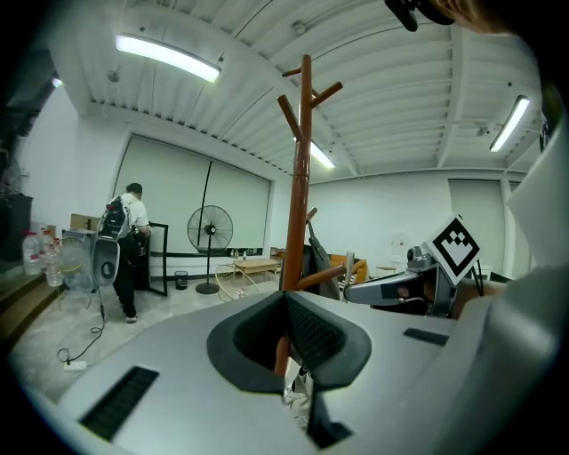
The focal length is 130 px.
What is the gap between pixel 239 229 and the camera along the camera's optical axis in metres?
4.006

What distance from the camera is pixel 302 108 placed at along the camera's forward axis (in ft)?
0.796

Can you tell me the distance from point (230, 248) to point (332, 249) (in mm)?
3122

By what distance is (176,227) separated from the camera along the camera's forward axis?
8.908ft

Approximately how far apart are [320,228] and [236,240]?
2.775 m

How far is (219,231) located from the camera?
8.343 ft

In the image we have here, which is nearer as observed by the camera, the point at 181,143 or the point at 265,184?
the point at 181,143

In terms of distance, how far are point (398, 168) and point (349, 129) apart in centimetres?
187.2

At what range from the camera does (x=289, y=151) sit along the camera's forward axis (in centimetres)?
340.2

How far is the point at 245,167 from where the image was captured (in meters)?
3.685

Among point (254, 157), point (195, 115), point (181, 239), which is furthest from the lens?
point (254, 157)

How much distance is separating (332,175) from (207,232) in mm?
4034

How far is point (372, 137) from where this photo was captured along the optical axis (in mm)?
2268

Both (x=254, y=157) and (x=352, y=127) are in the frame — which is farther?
(x=254, y=157)

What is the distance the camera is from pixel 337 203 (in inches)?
163.09

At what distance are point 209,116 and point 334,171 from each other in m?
3.842

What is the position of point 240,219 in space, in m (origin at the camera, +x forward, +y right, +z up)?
(3.988, -1.363, 0.258)

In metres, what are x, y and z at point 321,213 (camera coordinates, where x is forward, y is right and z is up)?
(4.522, 1.254, 0.475)

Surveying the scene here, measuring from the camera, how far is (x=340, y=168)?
12.876 feet

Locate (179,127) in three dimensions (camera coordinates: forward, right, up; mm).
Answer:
(2220, -2484, 2354)

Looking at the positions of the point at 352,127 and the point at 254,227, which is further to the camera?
the point at 254,227

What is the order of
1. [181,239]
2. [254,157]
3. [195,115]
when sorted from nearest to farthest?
1. [195,115]
2. [181,239]
3. [254,157]

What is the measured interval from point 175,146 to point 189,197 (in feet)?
4.425
